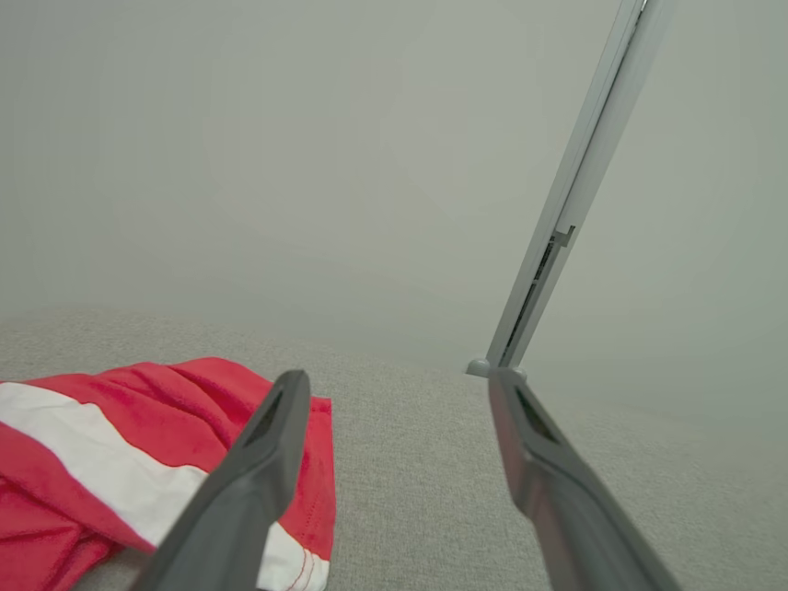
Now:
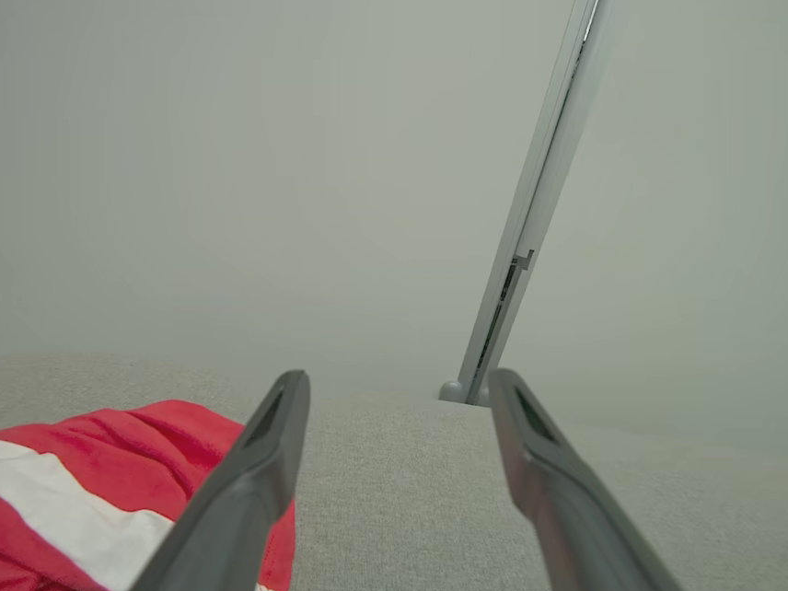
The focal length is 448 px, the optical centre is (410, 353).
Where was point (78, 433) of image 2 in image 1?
[119, 384]
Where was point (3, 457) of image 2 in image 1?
[44, 404]
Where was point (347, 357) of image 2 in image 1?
[376, 329]
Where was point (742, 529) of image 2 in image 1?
[786, 524]
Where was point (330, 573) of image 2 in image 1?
[371, 541]
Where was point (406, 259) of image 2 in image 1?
[441, 230]
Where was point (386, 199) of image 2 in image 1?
[424, 166]
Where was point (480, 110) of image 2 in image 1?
[529, 74]
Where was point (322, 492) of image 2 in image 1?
[361, 459]
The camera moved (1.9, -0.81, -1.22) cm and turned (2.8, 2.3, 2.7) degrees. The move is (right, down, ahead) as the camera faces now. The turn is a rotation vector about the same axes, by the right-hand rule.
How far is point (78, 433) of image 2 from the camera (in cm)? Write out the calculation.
In image 1: (119, 384)
Lens distortion: too large to triangulate
Depth by eye: about 24.4 cm
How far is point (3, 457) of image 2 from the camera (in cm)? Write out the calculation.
In image 1: (44, 404)
Lens distortion: too large to triangulate
Depth by eye: about 21.3 cm
